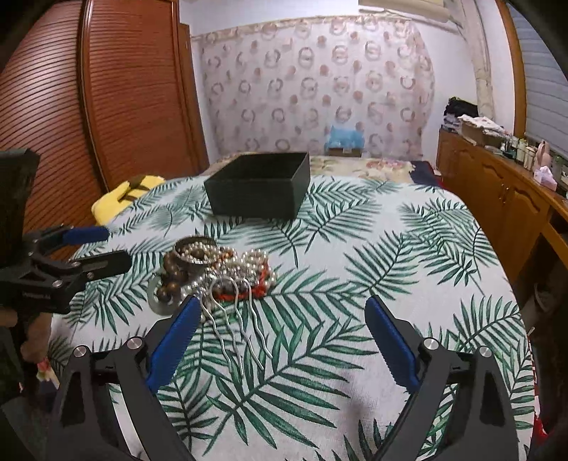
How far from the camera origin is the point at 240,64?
5.334 ft

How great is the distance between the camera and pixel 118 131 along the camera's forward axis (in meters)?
0.71

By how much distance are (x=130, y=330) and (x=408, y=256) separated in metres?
0.30

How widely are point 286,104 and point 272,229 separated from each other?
202.7cm

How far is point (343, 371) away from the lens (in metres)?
0.13

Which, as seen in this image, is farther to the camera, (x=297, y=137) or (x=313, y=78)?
(x=297, y=137)

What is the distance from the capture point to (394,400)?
102 millimetres

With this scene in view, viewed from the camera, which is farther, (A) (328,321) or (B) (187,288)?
(B) (187,288)

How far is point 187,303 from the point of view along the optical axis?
0.10m

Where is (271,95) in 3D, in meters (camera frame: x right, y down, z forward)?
(-0.109, -1.405, 1.799)

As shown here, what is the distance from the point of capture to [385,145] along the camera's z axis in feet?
5.93

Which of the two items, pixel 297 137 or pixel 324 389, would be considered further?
pixel 297 137

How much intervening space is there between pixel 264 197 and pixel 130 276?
20.4 centimetres

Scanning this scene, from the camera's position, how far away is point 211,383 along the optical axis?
0.416ft

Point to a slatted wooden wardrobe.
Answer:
[107, 106]

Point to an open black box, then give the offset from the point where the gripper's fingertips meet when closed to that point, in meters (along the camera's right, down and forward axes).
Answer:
(257, 184), offset (-0.032, -0.104, 0.135)

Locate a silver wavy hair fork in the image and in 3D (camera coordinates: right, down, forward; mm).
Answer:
(242,325), at (-32, 69, 163)

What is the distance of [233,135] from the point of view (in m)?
2.13

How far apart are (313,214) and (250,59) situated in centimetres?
219.5

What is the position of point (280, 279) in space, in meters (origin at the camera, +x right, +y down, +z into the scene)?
(-0.002, 0.038, 0.205)
